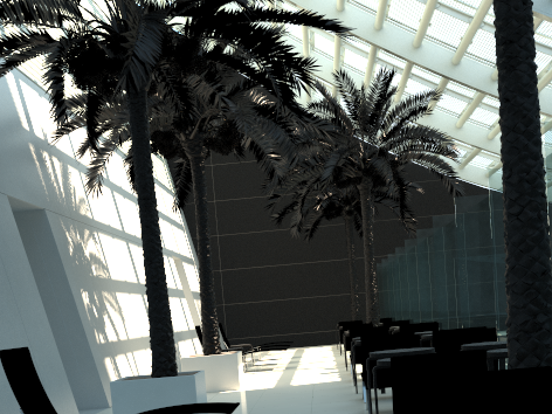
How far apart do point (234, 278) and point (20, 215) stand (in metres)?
20.9

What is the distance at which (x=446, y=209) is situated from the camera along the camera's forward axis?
36.9 meters

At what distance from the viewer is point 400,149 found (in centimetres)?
2492

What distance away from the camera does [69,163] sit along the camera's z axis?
1962cm

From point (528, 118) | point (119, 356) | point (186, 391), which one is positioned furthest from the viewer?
point (119, 356)

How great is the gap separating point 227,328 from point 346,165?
10969 millimetres

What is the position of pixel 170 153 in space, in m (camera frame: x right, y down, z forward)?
(-1.87, -0.90, 18.63)

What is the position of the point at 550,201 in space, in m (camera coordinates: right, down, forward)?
(2.28, -0.03, 8.79)

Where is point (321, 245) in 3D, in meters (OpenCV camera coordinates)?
(1.60, 1.36, 36.91)

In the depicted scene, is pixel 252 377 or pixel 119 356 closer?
pixel 119 356

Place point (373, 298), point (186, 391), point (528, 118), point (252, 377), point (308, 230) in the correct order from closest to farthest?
point (528, 118)
point (186, 391)
point (252, 377)
point (373, 298)
point (308, 230)

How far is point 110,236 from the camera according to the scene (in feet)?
69.7

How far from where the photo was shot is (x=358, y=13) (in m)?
24.7

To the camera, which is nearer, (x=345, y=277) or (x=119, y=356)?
(x=119, y=356)

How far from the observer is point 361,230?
35.6 m

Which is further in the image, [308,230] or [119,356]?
[308,230]

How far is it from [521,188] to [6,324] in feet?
25.1

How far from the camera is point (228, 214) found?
3718cm

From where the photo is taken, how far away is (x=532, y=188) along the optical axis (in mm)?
6441

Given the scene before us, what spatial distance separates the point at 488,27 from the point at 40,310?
459 inches

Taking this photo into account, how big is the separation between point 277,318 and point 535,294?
30596 millimetres

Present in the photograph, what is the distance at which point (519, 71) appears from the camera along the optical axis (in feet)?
21.5

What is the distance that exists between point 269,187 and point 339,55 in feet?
17.5
